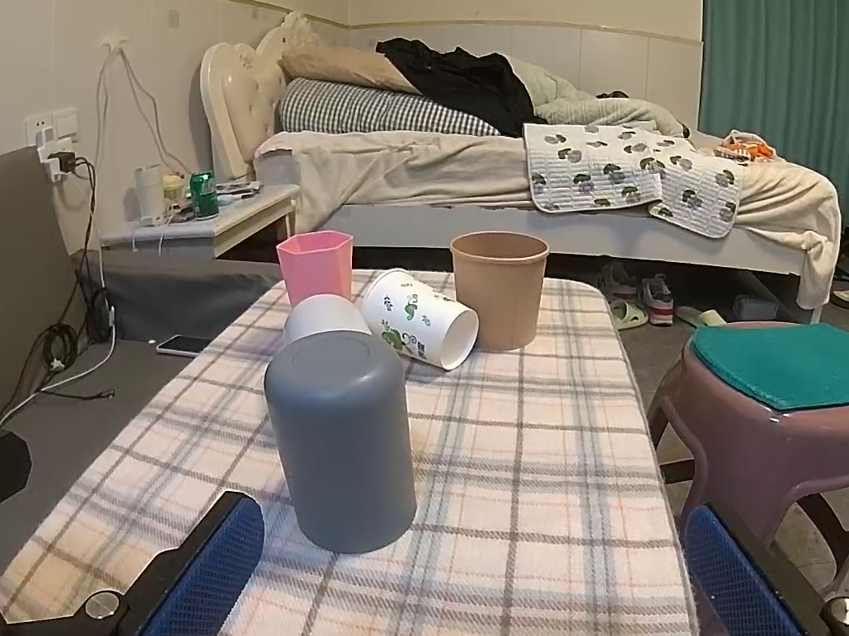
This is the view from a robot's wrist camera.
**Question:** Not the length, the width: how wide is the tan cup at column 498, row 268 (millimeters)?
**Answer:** 73 mm.

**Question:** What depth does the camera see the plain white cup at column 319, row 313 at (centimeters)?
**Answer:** 35.6 cm.

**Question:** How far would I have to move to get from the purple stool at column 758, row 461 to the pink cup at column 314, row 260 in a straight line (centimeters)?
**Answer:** 46.7 cm.

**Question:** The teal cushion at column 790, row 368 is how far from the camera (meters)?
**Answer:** 0.507 m.

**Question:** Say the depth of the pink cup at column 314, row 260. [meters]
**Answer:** 0.407 m.

